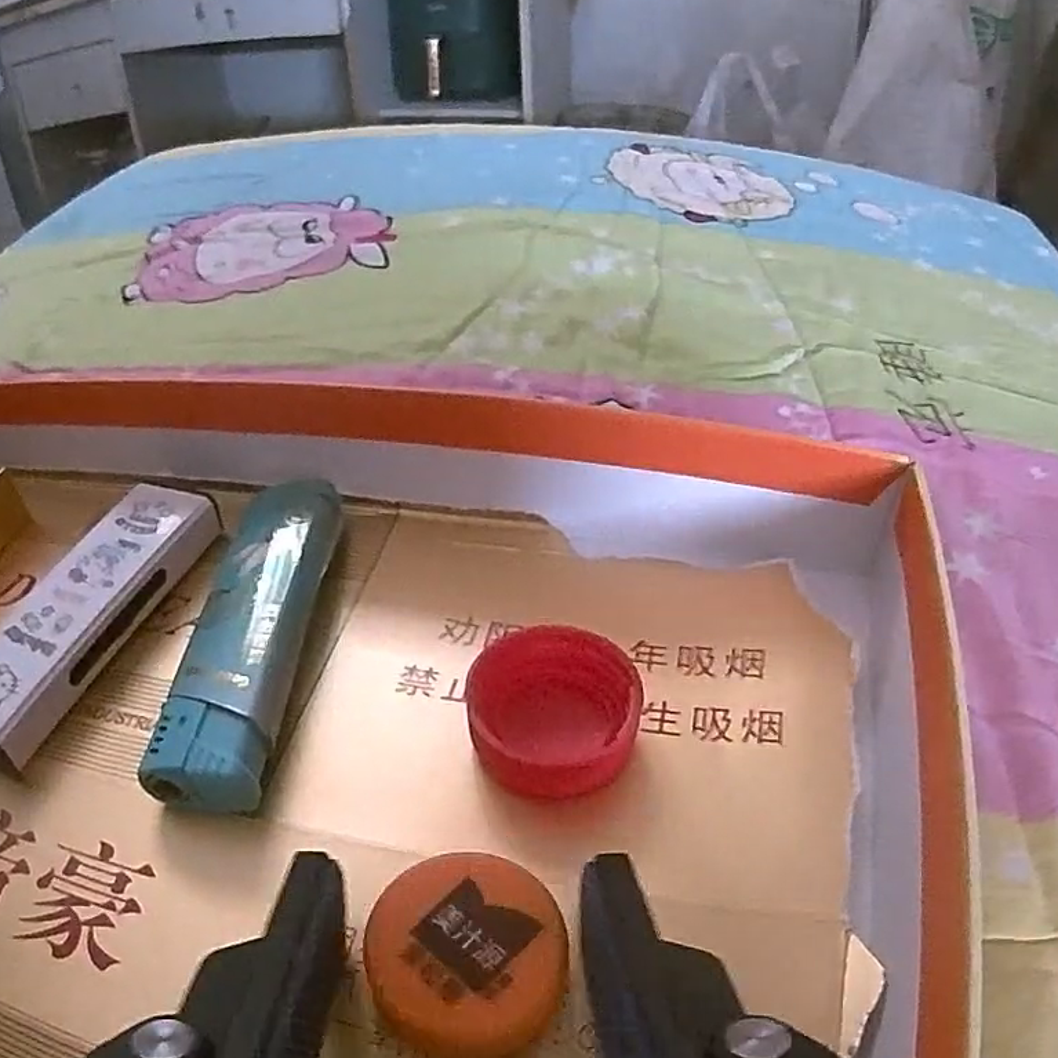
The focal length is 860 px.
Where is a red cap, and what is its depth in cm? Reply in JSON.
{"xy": [556, 698], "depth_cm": 15.1}
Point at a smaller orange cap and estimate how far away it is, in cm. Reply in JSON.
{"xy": [465, 948], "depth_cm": 11.4}
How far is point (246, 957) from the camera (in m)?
0.095
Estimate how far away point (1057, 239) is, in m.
0.969
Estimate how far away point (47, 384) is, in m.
0.196
